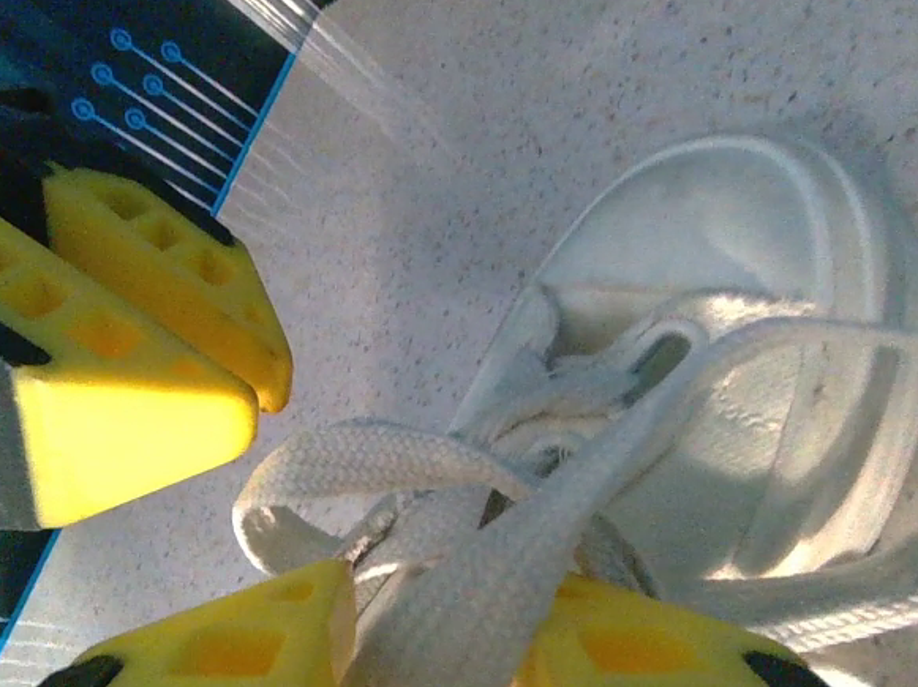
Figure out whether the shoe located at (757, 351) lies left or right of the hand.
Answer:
right
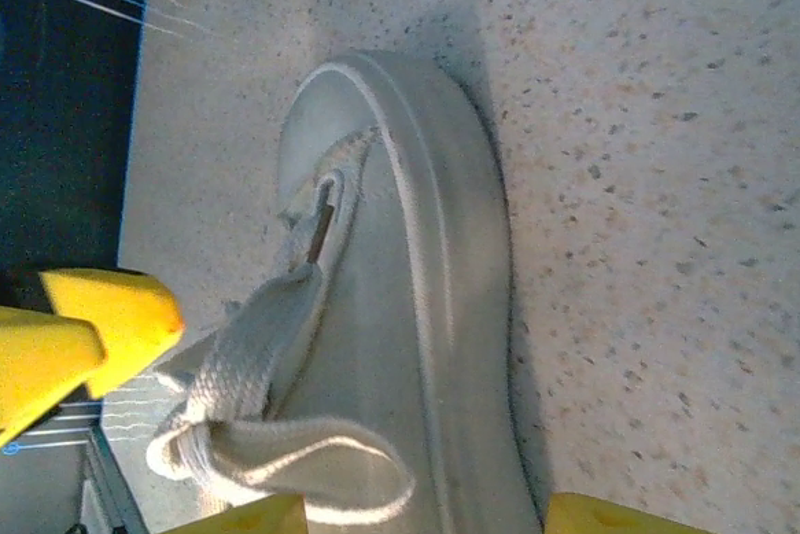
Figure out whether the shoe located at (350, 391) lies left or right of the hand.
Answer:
left
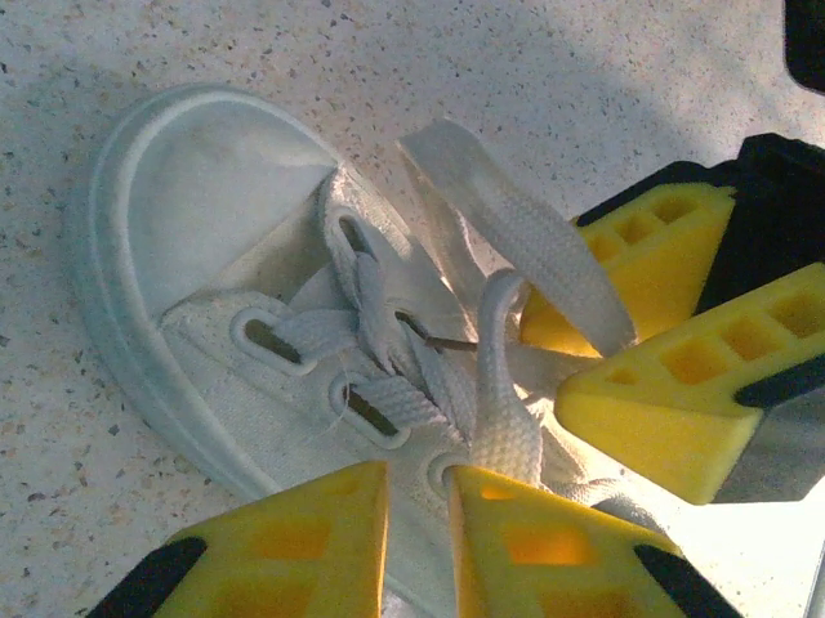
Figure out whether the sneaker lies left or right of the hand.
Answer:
left
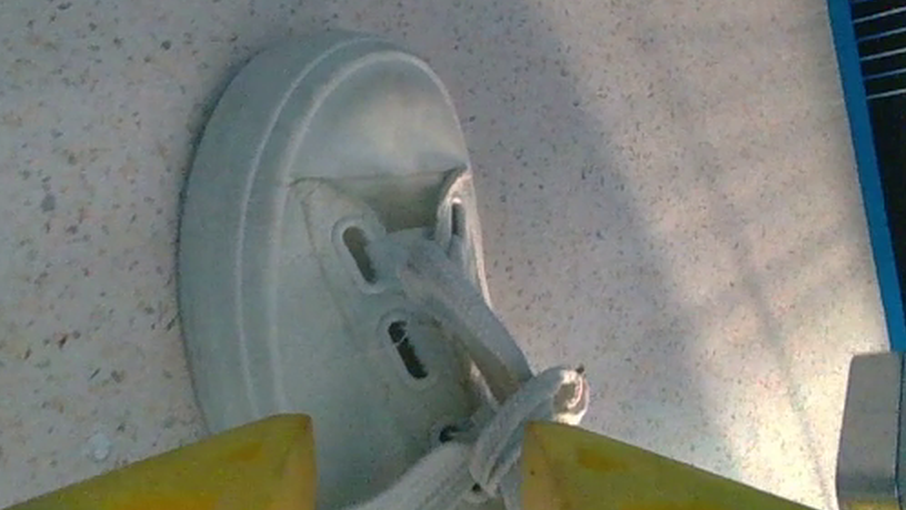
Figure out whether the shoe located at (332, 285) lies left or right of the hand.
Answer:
left
